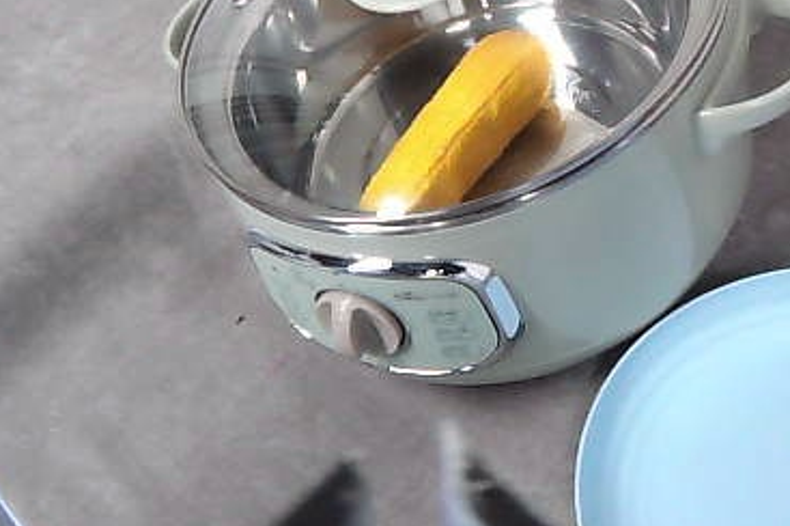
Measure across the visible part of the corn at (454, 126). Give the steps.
Physical size ≈ 4.0 cm
Opposite edges: (427, 105), (494, 159)
Apparent size = √((494 − 427)² + (159 − 105)²) = 86 px
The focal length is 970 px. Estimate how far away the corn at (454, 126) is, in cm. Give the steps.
Depth = focal length × physical size ÷ apparent size = 970 × 4.0 ÷ 86 = 45.1 cm
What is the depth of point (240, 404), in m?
0.51
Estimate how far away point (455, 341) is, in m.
0.40
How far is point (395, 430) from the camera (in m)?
0.47
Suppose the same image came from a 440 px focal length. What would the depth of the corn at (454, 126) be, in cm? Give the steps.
Depth = focal length × physical size ÷ apparent size = 440 × 4.0 ÷ 86 = 20.5 cm
